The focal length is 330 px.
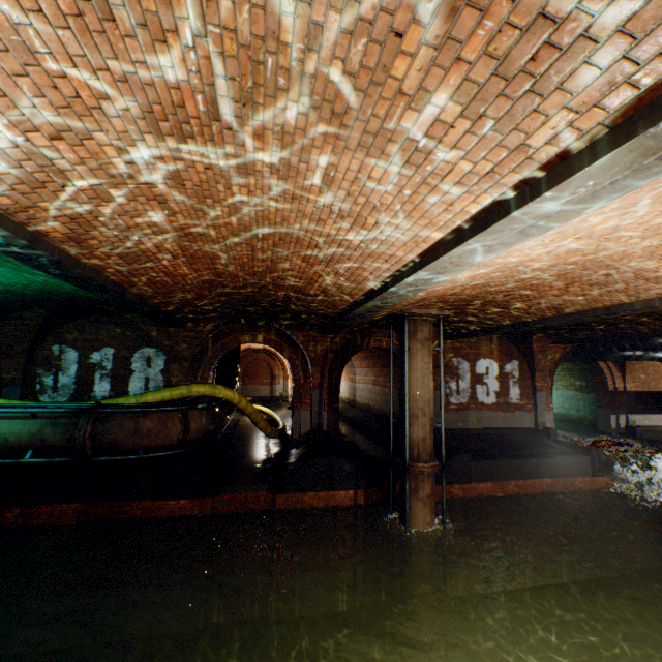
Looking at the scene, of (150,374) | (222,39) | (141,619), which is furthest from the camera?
(150,374)

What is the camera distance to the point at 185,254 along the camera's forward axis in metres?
5.09

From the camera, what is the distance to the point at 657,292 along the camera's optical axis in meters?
5.80

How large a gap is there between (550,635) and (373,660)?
5.64m

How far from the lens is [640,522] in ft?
42.3

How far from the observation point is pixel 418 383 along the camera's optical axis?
9.33 m

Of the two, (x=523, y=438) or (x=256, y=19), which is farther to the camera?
(x=523, y=438)

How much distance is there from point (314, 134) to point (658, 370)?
21.9m

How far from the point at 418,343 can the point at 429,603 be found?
269 inches

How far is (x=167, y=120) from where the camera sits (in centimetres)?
239

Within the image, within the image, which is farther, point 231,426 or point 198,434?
point 231,426

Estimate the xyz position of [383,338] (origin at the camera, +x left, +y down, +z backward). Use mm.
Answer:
(-2143, 318, -13578)

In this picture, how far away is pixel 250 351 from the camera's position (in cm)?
3016

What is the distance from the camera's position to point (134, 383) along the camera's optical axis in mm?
11602

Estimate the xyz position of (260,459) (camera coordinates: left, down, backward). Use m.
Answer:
(2.51, 4.57, -11.74)

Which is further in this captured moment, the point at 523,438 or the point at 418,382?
the point at 523,438

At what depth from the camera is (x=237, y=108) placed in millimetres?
2275

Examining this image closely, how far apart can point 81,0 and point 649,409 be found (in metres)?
22.8

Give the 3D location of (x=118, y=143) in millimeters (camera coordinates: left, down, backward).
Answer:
(1657, -1463, -2580)

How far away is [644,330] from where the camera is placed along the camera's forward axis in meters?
10.5

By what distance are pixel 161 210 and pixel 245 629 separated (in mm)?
11241

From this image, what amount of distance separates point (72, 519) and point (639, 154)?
12748mm

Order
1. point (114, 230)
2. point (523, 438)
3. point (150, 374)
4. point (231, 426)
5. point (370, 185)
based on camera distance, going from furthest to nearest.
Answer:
1. point (231, 426)
2. point (523, 438)
3. point (150, 374)
4. point (114, 230)
5. point (370, 185)
